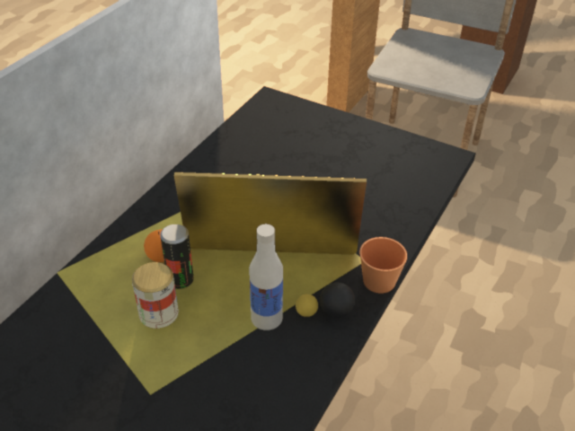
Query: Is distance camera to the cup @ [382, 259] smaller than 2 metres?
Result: Yes
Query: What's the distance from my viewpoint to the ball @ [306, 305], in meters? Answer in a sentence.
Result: It's roughly 1.30 metres from the lens.
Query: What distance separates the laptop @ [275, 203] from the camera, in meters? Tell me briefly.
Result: Roughly 1.33 metres from the viewpoint.
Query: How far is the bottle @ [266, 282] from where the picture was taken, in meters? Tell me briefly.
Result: 1.21 metres.
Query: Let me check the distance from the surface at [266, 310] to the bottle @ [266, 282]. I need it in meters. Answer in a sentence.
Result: The distance is about 0.08 metres.
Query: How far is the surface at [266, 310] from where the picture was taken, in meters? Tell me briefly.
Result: 1.26 metres, roughly.
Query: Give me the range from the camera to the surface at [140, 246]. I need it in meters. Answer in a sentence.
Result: It's about 1.46 metres away.
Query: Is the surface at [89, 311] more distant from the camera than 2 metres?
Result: No
